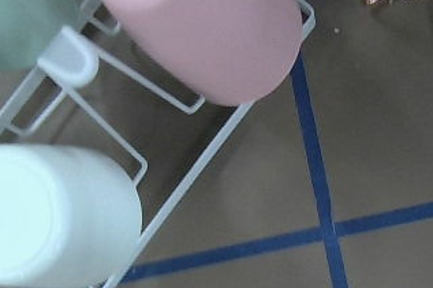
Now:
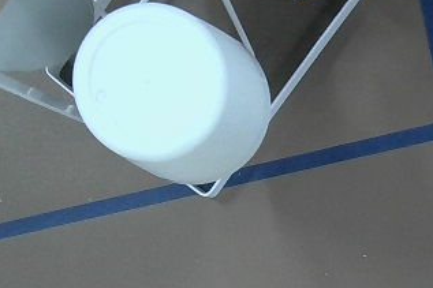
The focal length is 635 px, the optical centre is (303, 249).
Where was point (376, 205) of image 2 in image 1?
out of view
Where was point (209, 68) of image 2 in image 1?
[53, 205]
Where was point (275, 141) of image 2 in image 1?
[166, 240]
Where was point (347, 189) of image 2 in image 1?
[232, 286]
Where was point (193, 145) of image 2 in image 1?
[38, 270]
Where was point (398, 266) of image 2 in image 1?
out of view
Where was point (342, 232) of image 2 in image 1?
out of view
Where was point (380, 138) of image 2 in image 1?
[262, 240]
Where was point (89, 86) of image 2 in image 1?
out of view
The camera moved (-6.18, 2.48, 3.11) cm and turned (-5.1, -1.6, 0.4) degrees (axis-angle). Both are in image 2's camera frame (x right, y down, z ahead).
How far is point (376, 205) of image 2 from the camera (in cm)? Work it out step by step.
In image 1: out of view, so can't triangulate
Depth by eye ≈ 38.6 cm
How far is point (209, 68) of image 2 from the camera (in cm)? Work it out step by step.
In image 1: (53, 205)
Lens distortion: small
Without the rotation = (53, 205) rotated by (5.1, 1.6, -0.4) degrees = (70, 150)
Parallax in x = 70 - 209 = -139 px
Pixels from centre = 70 - 303 = -233 px
Depth = (focal length * move right - pixels from centre * move ahead) / parallax = (635 * (-6.18) - (-233) * 3.11) / (-139) = (-3924.3 - (-724.63)) / (-139) = -3199.67 / (-139) = 23.0 cm
